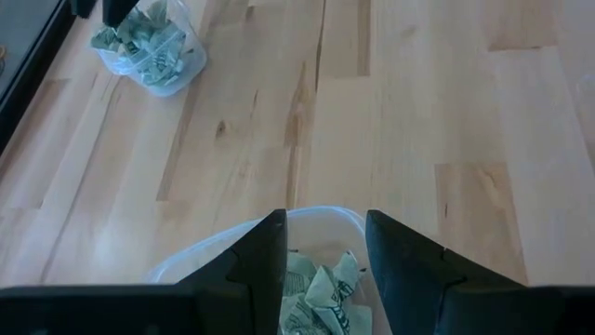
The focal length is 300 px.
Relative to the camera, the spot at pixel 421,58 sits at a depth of 23.9 cm.
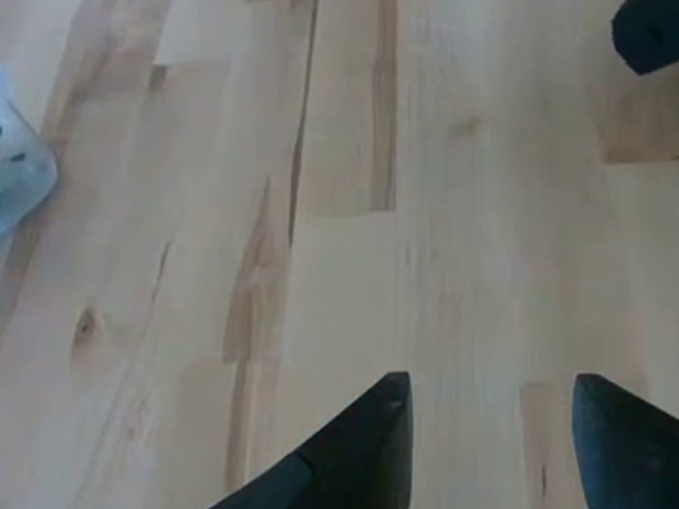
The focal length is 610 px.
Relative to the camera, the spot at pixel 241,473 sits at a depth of 21.3 cm.
